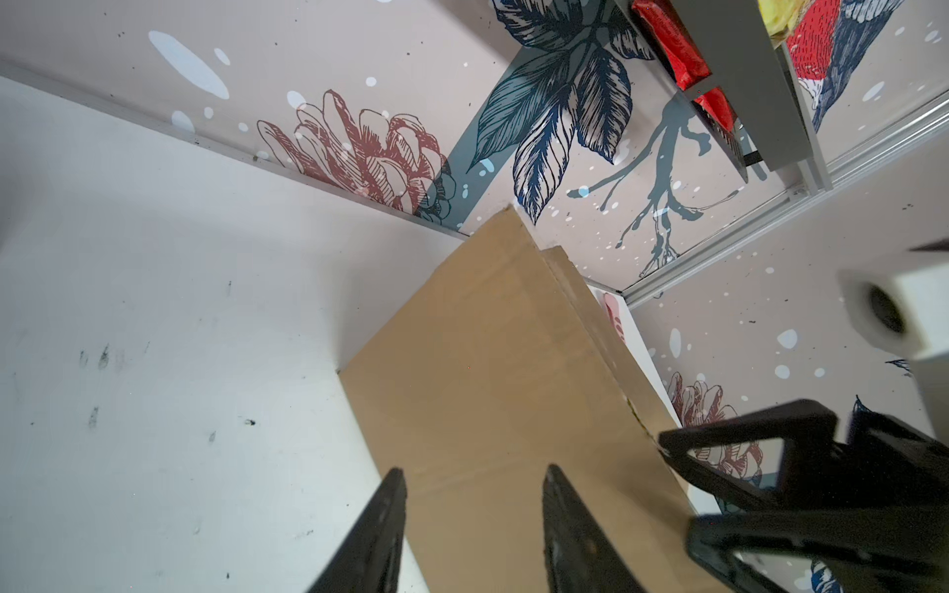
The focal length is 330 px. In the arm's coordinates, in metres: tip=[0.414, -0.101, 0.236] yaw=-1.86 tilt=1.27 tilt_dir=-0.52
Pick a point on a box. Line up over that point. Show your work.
Box: at (492, 384)
Where the gripper would land: (274, 558)
Gap right in the image ≈ 0.060 m
Gap up in the image ≈ 0.069 m
Image right, in the arm's axes = (cos(yaw), sin(yaw)) = (cos(-1.86), sin(-1.86)) = (-0.285, -0.958)
Image up, in the arm's axes = (-sin(yaw), cos(yaw)) = (0.958, -0.285)
Move = gap right × image right + gap up × image up = 0.060 × (-0.285, -0.958) + 0.069 × (0.958, -0.285) = (0.049, -0.077) m
Target = tip + move = (0.414, -0.101) + (0.049, -0.077) = (0.463, -0.178) m
Distance to move = √(0.049² + (-0.077)²) = 0.091 m
Lined up already (within 0.02 m)? 0.091 ≥ 0.02, so no
